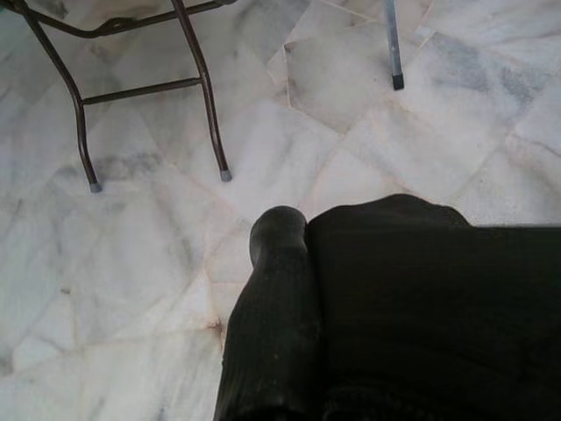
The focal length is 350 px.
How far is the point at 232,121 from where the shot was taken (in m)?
0.900

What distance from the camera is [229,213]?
834mm

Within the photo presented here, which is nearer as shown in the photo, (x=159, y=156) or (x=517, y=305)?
(x=517, y=305)

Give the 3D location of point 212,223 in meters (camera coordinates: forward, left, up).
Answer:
(0.843, 0.166, -0.022)

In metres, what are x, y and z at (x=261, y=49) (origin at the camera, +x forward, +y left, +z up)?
(0.945, 0.055, 0.445)

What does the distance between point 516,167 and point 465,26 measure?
0.358 m

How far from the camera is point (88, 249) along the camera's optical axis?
3.121 ft

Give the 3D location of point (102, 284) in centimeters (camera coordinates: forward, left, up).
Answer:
(90.4, 46.5, -18.2)

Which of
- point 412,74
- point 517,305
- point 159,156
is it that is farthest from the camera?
point 159,156

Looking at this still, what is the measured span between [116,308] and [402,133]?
79.3 centimetres

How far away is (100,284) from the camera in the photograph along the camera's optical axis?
0.905 metres

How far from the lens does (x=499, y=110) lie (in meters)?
0.705

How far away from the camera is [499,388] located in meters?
0.076

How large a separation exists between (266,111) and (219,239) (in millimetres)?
335

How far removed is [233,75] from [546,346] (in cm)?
96.9

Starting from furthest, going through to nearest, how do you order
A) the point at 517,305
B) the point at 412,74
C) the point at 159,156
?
the point at 159,156 → the point at 412,74 → the point at 517,305

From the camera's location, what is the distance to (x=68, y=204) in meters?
1.023

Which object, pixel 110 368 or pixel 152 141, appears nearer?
pixel 110 368

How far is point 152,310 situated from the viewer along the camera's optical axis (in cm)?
83.2

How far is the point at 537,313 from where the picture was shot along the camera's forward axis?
8.9cm

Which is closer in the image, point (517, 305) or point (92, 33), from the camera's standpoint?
point (517, 305)

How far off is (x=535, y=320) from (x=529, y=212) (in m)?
0.674

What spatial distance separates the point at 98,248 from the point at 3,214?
418 mm
